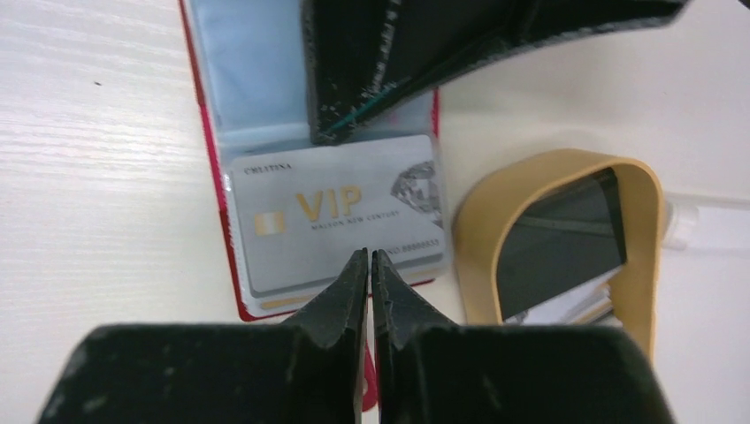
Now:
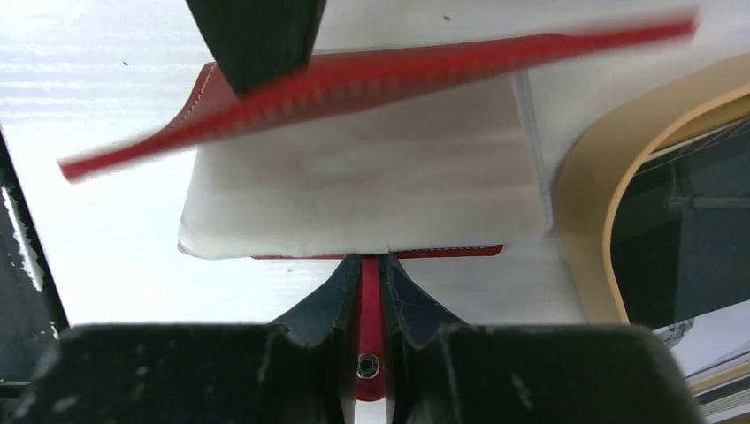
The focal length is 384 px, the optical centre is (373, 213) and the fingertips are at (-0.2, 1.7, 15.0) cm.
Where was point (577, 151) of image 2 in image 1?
[468, 204]
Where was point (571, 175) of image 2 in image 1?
[466, 227]
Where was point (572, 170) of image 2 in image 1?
[467, 221]
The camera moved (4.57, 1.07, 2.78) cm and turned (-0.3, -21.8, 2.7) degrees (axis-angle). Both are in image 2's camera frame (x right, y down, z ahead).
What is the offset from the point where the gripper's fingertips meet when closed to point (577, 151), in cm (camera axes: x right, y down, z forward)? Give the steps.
Match in image 1: (468, 204)
Lens distortion: small
Corrected for the turn = (468, 204) rotated by (0.3, 21.8, -2.7) degrees = (648, 191)
Shift in x = 648 − 577 = 71 px
Pixels from centre = 648 − 373 = 275 px
Depth = (focal length × move right − pixels from centre × move ahead) ÷ shift = (384 × 4.57 − 275 × 2.78) ÷ 71 = (1754.88 − 764.5) ÷ 71 = 990.38 ÷ 71 = 13.9 cm
Right of the camera = (x − centre x) × depth ÷ focal length = (577 − 373) × 13.9 ÷ 384 = 7.4 cm
Down from the camera = (y − centre y) × depth ÷ focal length = (151 − 213) × 13.9 ÷ 384 = -2.2 cm
From the fingertips = (right, down, depth) − fingertips = (7.4, -2.2, 13.9) − (-0.2, 1.7, 15.0) = (7.6, -3.9, -1.1) cm
Between the fingers? no
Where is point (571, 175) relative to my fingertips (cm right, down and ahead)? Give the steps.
Match in image 1: (466, 227)
Lens distortion: small
Corrected for the turn = (466, 227) rotated by (0.3, 21.8, -2.7) degrees = (647, 218)
Shift in x = 647 − 571 = 76 px
Pixels from centre = 647 − 373 = 274 px
Depth = (focal length × move right − pixels from centre × move ahead) ÷ shift = (384 × 4.57 − 274 × 2.78) ÷ 76 = (1754.88 − 761.72) ÷ 76 = 993.16 ÷ 76 = 13.1 cm
Right of the camera = (x − centre x) × depth ÷ focal length = (571 − 373) × 13.1 ÷ 384 = 6.8 cm
Down from the camera = (y − centre y) × depth ÷ focal length = (175 − 213) × 13.1 ÷ 384 = -1.3 cm
From the fingertips = (right, down, depth) − fingertips = (6.8, -1.3, 13.1) − (-0.2, 1.7, 15.0) = (7.0, -3.0, -1.9) cm
Between the fingers? no
